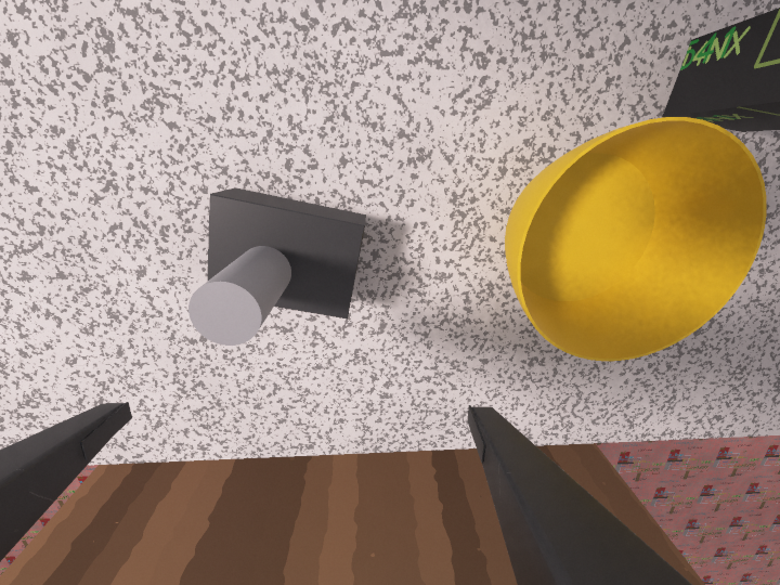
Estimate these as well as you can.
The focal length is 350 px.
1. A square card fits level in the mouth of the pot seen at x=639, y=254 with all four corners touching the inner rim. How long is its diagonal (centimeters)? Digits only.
11
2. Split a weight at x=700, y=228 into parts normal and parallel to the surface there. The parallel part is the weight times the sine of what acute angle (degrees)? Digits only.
76
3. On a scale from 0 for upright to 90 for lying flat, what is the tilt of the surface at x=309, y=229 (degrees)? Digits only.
90
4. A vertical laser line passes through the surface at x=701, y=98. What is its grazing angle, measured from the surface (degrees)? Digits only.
0
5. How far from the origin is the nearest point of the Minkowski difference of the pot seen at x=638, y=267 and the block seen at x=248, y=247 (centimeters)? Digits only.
7
